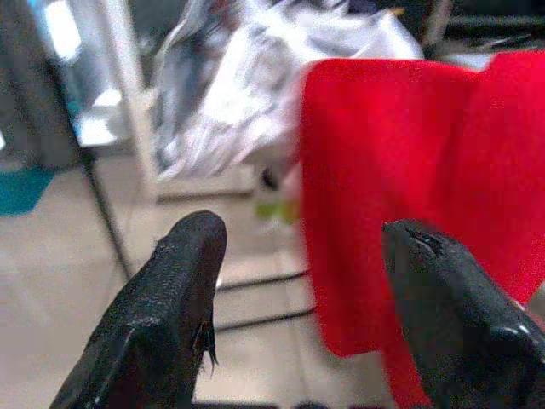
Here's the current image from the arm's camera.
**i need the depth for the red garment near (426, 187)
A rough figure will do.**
0.26 meters

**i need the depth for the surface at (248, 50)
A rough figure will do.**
0.54 meters

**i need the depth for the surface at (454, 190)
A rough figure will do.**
0.24 meters

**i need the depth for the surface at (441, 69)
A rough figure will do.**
0.25 meters

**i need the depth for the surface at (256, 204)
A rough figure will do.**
0.91 meters

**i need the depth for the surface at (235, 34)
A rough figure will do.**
0.54 meters

